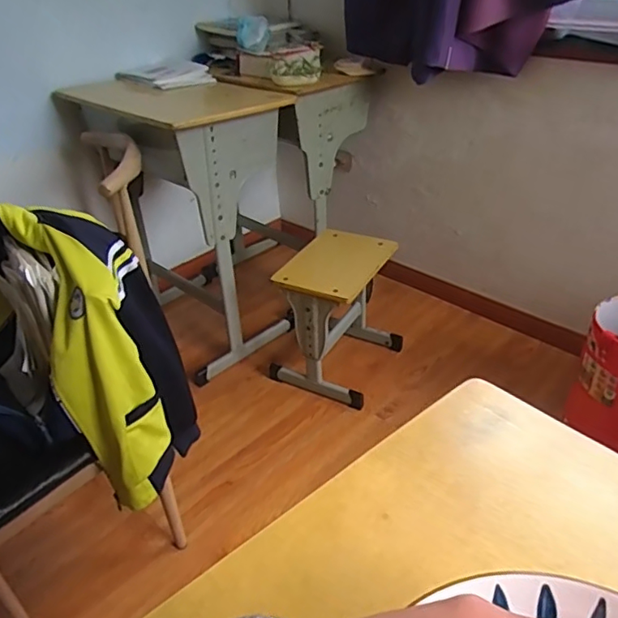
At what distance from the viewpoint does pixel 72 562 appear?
1.251m

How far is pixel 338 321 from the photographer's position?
5.284ft

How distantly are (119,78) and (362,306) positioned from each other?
975mm

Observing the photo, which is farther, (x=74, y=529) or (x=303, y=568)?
(x=74, y=529)

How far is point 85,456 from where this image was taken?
90.2 cm

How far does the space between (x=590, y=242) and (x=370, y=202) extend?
0.744 m

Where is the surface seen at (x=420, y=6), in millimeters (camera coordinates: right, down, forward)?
(292, -792, 1415)

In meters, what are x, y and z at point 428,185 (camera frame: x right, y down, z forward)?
(0.403, -0.416, 1.821)

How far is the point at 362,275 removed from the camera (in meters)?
1.422

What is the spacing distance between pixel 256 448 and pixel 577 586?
1.218 meters

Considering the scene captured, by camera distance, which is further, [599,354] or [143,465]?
[599,354]

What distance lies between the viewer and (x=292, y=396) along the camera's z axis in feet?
5.239

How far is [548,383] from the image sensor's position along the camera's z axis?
157.1 cm

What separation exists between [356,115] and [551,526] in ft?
4.925

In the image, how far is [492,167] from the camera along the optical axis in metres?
1.653

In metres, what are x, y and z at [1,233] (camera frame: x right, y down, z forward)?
(-0.507, -0.123, 0.890)

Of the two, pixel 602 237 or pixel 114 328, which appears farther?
pixel 602 237

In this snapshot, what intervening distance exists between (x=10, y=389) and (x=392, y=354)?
1.060 m

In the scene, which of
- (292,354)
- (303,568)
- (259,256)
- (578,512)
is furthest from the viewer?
(259,256)

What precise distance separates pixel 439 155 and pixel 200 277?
0.960 m

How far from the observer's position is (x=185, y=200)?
1915 mm

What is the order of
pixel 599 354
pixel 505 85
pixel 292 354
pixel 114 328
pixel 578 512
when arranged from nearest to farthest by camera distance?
pixel 578 512 < pixel 114 328 < pixel 599 354 < pixel 505 85 < pixel 292 354

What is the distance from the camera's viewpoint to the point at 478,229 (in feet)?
5.831
